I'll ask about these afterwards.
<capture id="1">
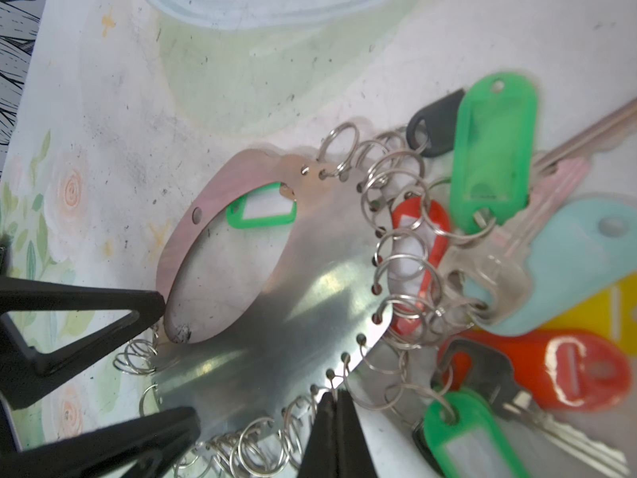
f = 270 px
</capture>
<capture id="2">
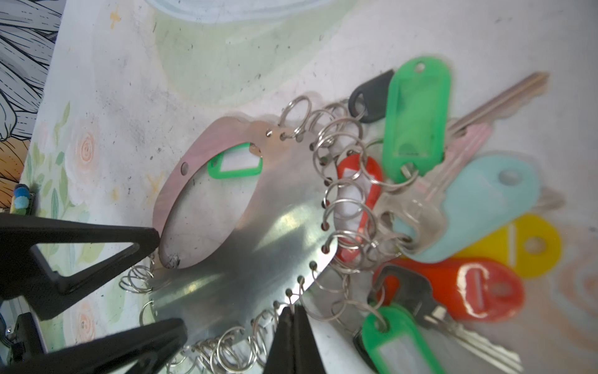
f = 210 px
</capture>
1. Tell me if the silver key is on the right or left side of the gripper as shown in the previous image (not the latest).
right
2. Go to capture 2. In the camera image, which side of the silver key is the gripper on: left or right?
left
